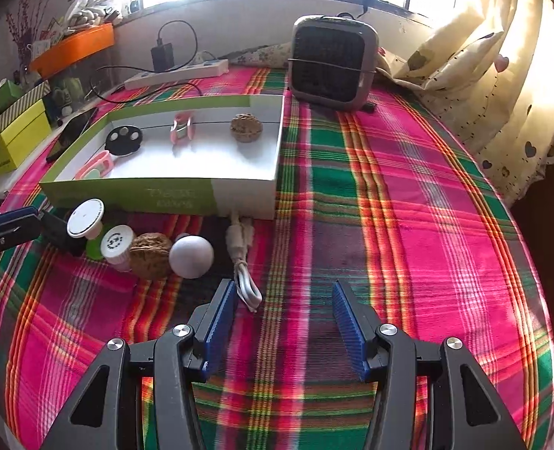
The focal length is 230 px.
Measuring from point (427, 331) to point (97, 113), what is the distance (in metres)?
0.58

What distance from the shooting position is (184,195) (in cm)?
14.7

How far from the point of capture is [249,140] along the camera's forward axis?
21.7cm

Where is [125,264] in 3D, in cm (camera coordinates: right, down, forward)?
(-9.6, 2.5, 12.3)

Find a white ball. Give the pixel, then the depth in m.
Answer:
(191, 256), 0.119 m

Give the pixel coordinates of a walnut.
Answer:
(247, 127)

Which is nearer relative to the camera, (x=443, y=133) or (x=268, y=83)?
(x=443, y=133)

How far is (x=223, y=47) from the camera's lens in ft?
1.47

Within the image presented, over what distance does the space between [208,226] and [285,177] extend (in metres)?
0.07

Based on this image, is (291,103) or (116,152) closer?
(116,152)

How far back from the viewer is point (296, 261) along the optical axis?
140 mm

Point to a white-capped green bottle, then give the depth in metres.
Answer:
(86, 224), 0.115 metres

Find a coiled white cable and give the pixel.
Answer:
(246, 275)

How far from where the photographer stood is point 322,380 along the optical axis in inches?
3.77

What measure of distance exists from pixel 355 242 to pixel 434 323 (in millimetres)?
77

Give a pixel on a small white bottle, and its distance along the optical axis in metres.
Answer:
(117,243), 0.122 metres

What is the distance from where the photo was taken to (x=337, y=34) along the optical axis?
0.678ft

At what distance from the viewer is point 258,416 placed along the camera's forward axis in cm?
8.3

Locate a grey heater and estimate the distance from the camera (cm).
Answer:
(331, 66), 24.1 cm

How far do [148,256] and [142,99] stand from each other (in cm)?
39.0

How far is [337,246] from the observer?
0.15m

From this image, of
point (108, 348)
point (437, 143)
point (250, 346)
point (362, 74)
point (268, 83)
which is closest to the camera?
point (108, 348)

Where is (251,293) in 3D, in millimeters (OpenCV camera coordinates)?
(-13, 36, 120)
